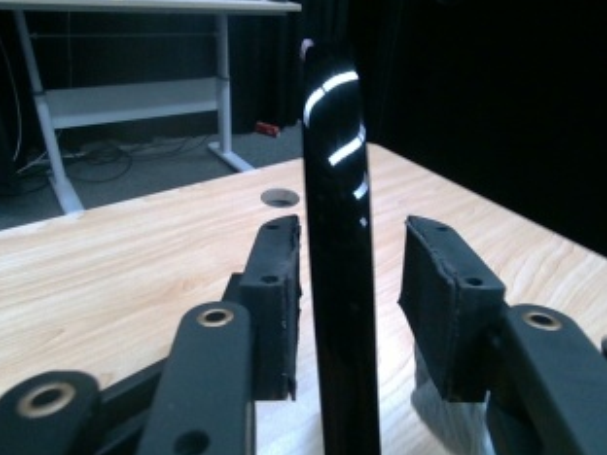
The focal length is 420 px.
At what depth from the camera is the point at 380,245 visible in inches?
18.55

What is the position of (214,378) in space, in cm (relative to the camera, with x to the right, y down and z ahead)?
(-1.1, 2.0, 5.5)

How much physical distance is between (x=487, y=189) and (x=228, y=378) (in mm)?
937

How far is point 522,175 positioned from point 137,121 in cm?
179.6

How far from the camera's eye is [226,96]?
1928mm

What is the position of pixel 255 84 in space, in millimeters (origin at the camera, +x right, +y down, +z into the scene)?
(-254, -767, 2269)

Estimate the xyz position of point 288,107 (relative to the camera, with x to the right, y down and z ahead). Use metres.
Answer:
(-0.082, -0.685, 2.424)

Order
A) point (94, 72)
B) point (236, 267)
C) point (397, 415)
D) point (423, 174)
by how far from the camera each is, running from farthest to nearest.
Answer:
point (94, 72) → point (423, 174) → point (236, 267) → point (397, 415)

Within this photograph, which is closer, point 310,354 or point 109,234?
point 310,354

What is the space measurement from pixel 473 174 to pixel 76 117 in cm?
147.8

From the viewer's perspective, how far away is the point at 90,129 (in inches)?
77.29

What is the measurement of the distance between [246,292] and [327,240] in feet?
0.10

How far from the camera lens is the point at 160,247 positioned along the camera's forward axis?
0.43 meters

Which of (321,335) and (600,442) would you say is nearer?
(600,442)

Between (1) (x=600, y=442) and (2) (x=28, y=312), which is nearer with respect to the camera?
(1) (x=600, y=442)

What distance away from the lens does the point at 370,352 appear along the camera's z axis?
8.5 centimetres

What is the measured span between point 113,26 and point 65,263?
1535mm

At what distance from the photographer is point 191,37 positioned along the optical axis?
177.6 centimetres

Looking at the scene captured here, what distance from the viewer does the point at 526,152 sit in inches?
31.56

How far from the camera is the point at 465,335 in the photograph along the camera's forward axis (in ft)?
0.25

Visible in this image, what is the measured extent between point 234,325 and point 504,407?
4.6 cm

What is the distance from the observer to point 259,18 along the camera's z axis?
6.881 ft

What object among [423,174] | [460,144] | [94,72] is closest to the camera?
[423,174]
